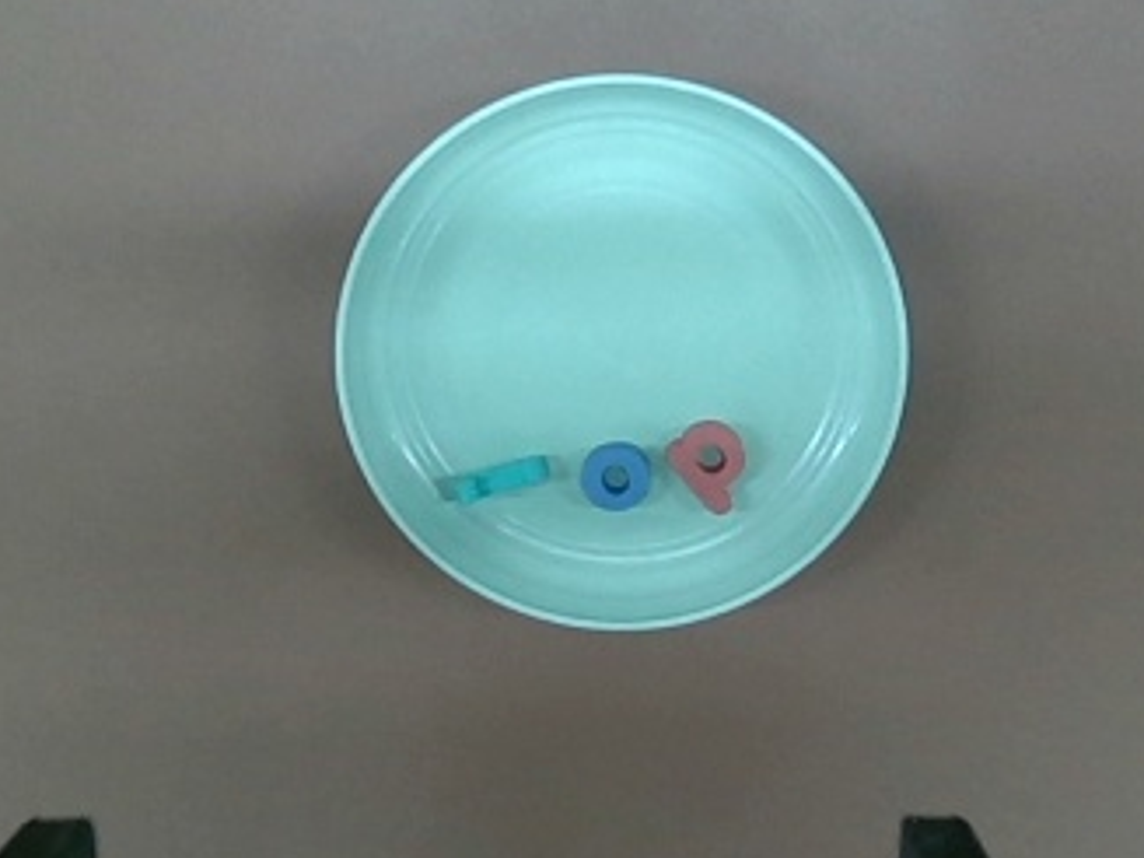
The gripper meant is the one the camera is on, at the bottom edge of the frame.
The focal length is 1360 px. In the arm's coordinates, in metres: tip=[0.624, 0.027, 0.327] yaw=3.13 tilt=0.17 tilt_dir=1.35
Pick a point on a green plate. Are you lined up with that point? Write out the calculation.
Green plate: pixel (620, 257)
Spot straight below the gripper: (591, 272)
Error right in the picture ≈ 0.011 m
Error up in the picture ≈ 0.005 m
Picture right, in the arm's axes = (cos(yaw), sin(yaw)) = (cos(3.13), sin(3.13)) = (-1.000, 0.012)
Picture up, in the arm's axes = (-sin(yaw), cos(yaw)) = (-0.012, -1.000)
Move = error right × picture right + error up × picture up = 0.011 × (-1.000, 0.012) + 0.005 × (-0.012, -1.000) = (-0.011, -0.005) m
Goal = tip + move = (0.624, 0.027) + (-0.011, -0.005) = (0.613, 0.022) m
Distance to move = √((-0.011)² + (-0.005)²) = 0.012 m
Lined up (within 0.02 m)? 0.012 < 0.02, so yes
